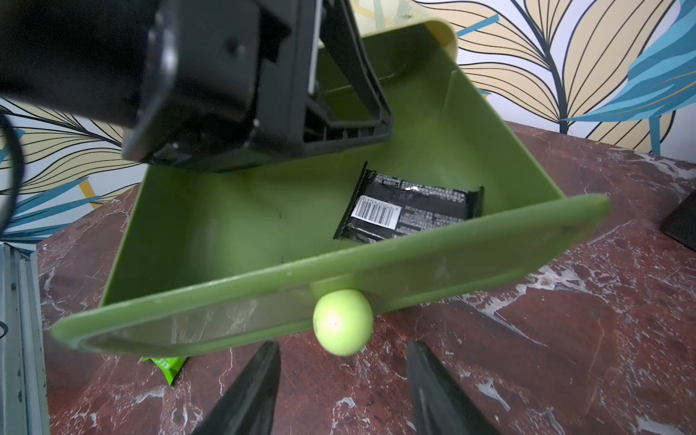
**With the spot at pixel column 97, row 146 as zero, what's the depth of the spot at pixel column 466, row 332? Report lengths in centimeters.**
-25.3 centimetres.

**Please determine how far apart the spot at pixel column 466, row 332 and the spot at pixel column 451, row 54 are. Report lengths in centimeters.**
22.6 centimetres.

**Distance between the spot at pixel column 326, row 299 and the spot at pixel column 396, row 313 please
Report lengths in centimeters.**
19.6 centimetres.

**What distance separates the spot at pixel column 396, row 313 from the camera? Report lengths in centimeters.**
26.1 centimetres.

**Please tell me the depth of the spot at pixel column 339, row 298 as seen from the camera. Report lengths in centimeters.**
8.7 centimetres.

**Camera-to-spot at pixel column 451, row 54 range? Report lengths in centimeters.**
16.0 centimetres.

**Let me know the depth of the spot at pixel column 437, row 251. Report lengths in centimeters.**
7.6 centimetres.

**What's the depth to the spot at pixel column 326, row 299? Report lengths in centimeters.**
8.8 centimetres.

